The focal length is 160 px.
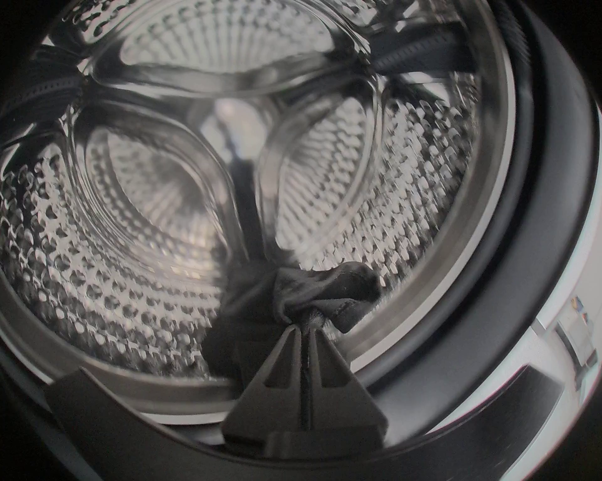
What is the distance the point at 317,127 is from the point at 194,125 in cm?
15.9

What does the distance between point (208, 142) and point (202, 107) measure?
41 mm

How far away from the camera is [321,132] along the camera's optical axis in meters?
0.209

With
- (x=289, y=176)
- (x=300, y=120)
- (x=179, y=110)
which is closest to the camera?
(x=179, y=110)

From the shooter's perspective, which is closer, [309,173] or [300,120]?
[300,120]

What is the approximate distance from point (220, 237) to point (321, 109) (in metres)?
0.237

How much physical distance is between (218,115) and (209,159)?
5.2 centimetres

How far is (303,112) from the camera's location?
17.3cm

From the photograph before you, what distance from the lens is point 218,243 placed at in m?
0.247

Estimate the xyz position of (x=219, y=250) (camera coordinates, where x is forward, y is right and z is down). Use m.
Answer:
(0.253, -0.135, 0.016)

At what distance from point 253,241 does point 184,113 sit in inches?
7.91

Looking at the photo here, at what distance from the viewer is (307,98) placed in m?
0.163

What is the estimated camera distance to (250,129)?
0.523 feet

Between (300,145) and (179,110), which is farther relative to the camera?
(300,145)

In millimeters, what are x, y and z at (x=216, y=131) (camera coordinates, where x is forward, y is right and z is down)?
(149, -95, -122)

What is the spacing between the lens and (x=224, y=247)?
0.829 feet

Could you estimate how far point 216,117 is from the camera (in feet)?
0.458

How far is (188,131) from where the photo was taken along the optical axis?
0.454ft

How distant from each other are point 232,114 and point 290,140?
79mm

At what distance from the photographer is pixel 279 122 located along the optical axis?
0.167 m

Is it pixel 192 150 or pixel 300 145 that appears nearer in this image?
pixel 192 150

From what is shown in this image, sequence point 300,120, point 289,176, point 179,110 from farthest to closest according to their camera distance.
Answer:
point 289,176, point 300,120, point 179,110

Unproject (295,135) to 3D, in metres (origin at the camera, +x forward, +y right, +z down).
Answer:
(0.191, -0.007, -0.137)
